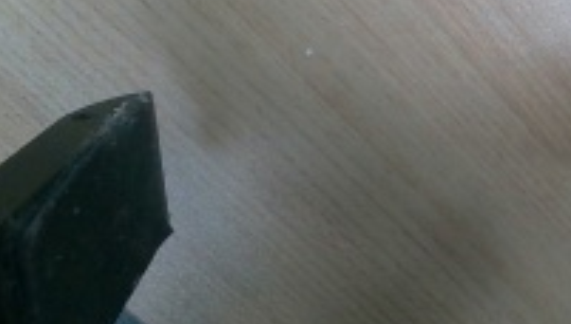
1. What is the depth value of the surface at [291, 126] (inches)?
Approx. 4.5 inches.
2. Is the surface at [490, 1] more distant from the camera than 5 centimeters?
Yes.
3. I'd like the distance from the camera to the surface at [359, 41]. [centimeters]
Approx. 10.8 centimeters.
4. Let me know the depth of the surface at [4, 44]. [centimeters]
Approx. 11.7 centimeters.
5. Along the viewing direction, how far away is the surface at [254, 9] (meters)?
Approx. 0.109 meters.
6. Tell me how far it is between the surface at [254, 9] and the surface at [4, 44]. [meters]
Approx. 0.044 meters.
